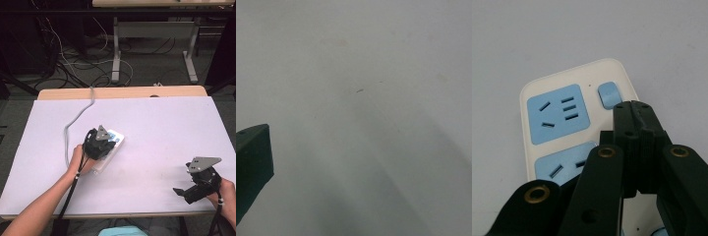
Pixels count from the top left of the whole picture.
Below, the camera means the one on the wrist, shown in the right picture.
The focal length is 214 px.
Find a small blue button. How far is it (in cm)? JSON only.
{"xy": [608, 95], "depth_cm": 12.8}
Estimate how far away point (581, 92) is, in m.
0.134
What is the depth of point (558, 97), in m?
0.133
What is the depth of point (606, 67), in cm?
14.2
